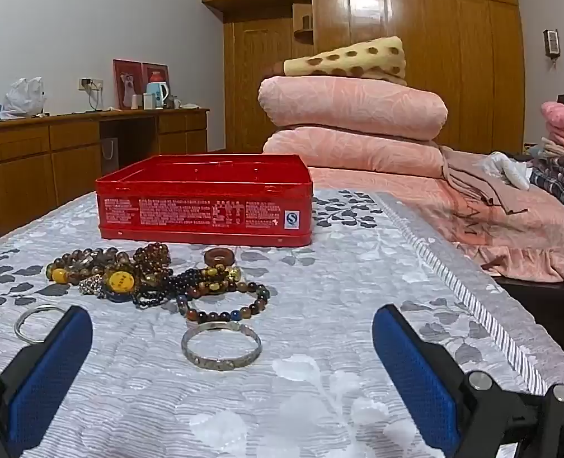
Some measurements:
Query: Tell me the distance from the viewpoint to the spot at pixel (329, 54). Answer in m.
Result: 1.104 metres, roughly.
Query: From the spot at pixel (177, 29), how far is the spot at pixel (281, 257)? Answer in m.
Result: They're about 3.504 metres apart.
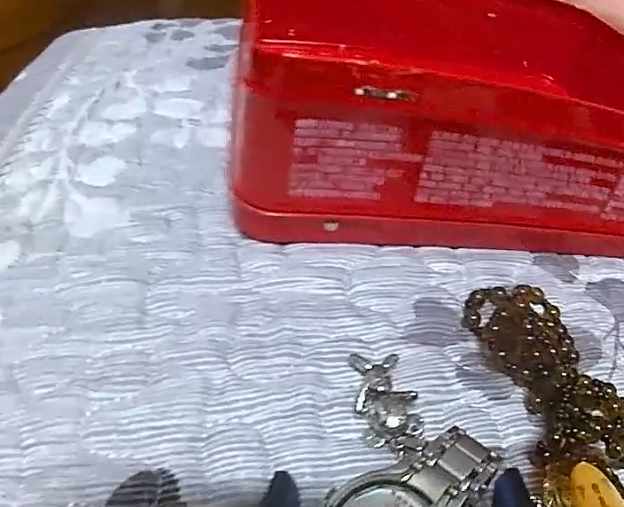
Query: Tell me the distance from the viewpoint to the spot at pixel (499, 250). Answer in m.
Result: 0.206 metres, roughly.
Query: From the spot at pixel (12, 179), how far is the spot at pixel (499, 250)? Answer in m.
Result: They're about 0.205 metres apart.
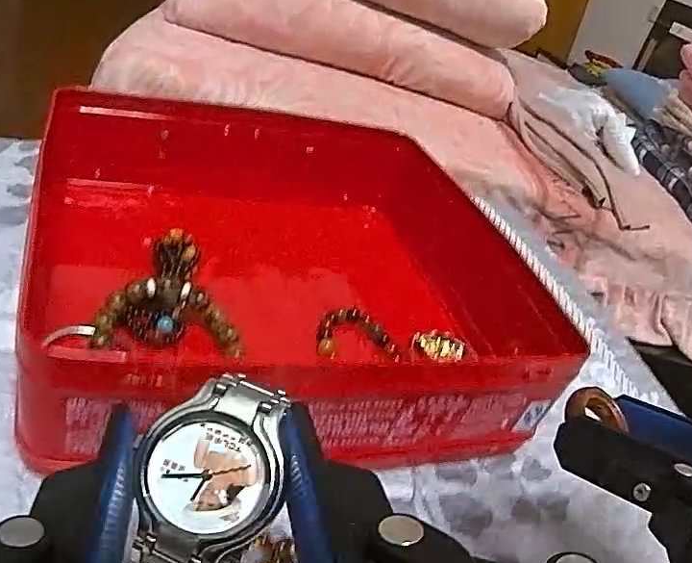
Query: Tell me the distance from the viewpoint to the spot at pixel (290, 549). Answer in m.
Result: 0.193 metres, roughly.
Query: From the spot at pixel (294, 9), how far is the spot at pixel (87, 530)? Answer in m.
Result: They're about 0.943 metres apart.
